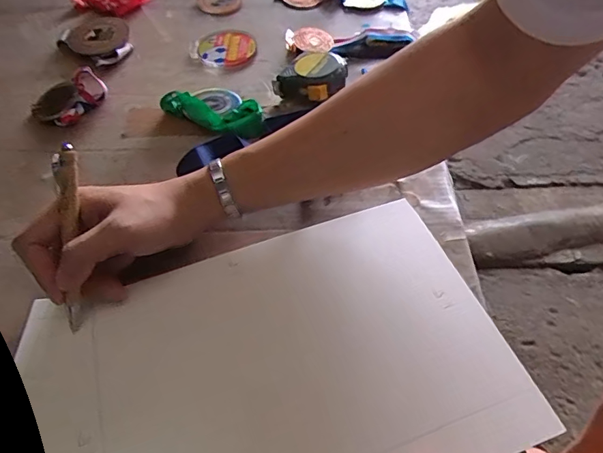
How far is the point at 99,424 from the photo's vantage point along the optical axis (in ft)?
0.970

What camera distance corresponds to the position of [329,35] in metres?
0.573

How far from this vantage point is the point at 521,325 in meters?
1.150

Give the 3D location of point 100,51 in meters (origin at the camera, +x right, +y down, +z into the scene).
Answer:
(-0.241, -0.210, 0.556)

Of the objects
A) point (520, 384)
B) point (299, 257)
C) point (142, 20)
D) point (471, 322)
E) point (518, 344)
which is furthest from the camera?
point (518, 344)

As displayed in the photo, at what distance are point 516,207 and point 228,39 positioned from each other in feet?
3.656

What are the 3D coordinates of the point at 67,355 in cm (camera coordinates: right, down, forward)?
(-16.3, 9.0, 32.4)

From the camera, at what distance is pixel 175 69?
551 millimetres

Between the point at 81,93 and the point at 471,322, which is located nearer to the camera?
the point at 471,322

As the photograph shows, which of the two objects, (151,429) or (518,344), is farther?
(518,344)

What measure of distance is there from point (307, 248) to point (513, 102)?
0.182 m

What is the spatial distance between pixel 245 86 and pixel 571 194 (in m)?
1.234

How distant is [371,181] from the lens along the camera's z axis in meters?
0.352

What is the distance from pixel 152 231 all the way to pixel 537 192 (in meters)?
1.384

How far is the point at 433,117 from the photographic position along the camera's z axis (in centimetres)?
32.3

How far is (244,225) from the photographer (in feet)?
1.292

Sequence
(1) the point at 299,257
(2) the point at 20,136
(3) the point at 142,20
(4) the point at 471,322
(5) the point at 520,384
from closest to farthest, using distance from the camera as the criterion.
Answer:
(5) the point at 520,384, (4) the point at 471,322, (1) the point at 299,257, (2) the point at 20,136, (3) the point at 142,20

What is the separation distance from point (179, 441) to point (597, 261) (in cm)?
129.3

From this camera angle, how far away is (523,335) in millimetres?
1137

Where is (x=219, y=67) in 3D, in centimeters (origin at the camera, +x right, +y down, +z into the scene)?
(-9.7, -18.8, 54.8)

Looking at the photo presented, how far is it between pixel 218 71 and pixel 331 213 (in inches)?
9.93

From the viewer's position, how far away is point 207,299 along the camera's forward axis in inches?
13.70

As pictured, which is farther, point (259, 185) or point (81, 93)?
point (81, 93)
